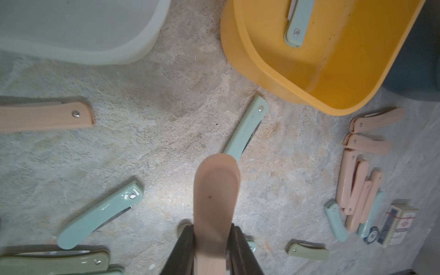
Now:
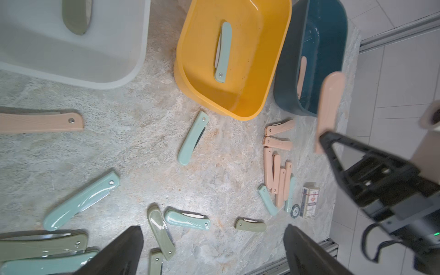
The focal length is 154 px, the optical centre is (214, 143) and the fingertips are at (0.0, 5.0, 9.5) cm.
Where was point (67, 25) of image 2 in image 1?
out of view
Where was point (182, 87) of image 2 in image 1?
[236, 55]
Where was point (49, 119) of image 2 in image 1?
[48, 112]
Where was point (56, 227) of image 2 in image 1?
[74, 244]
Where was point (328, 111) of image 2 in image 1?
out of view
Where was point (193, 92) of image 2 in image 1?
[256, 62]
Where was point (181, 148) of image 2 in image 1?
[225, 151]
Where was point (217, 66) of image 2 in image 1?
[292, 16]
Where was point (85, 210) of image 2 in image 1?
[105, 226]
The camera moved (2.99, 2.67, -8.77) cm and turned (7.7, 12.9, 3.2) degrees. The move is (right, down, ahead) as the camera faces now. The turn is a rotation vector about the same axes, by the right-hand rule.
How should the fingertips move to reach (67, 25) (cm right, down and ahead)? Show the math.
In image 1: out of view, so can't triangulate
Depth by eye ≈ 18.1 cm
Right of the camera ≈ -17.3 cm
Down from the camera ≈ -13.0 cm
Offset = (right, down, depth) - fingertips = (-17.3, -13.0, 18.1) - (0.0, 5.0, 9.5) = (-17.3, -18.0, 8.6) cm
Is that point where the fingertips would close? no
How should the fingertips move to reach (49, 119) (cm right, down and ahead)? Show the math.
In image 1: (48, 112)
Lens distortion: small
With the camera's turn undone = (48, 112) rotated by (-7.7, -12.9, -3.2) degrees = (-50, 140)
Shift in x = -50 - 49 = -99 px
Pixels from centre = -50 - 214 = -264 px
Depth = (focal length · move right - pixels from centre · move ahead) / shift = (154 · 2.99 - (-264) · (-8.77)) / (-99) = (460.46 - 2315.28) / (-99) = -1854.82 / (-99) = 18.7 cm
Right of the camera = (x - centre x) · depth / focal length = (49 - 214) · 18.7 / 154 = -20.0 cm
Down from the camera = (y - centre y) · depth / focal length = (119 - 143) · 18.7 / 154 = -2.9 cm
Offset = (right, down, depth) - fingertips = (-20.0, -2.9, 18.7) - (0.0, 5.0, 9.5) = (-20.0, -7.9, 9.2) cm
Is that point where the fingertips would close? no
